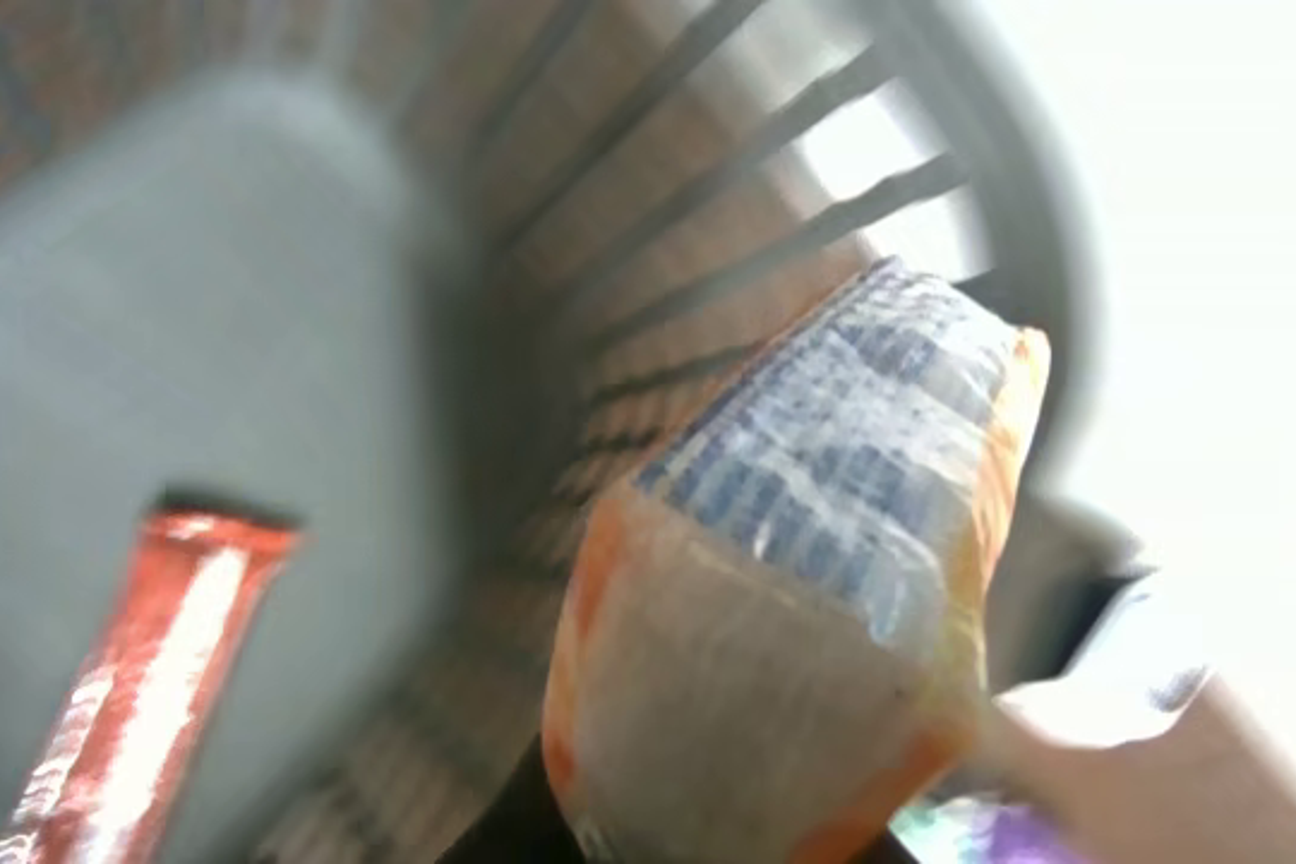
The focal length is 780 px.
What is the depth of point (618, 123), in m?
0.28
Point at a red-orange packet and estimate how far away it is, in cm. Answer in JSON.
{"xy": [210, 555], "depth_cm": 31.4}
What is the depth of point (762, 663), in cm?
7.1
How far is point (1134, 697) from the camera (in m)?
0.57
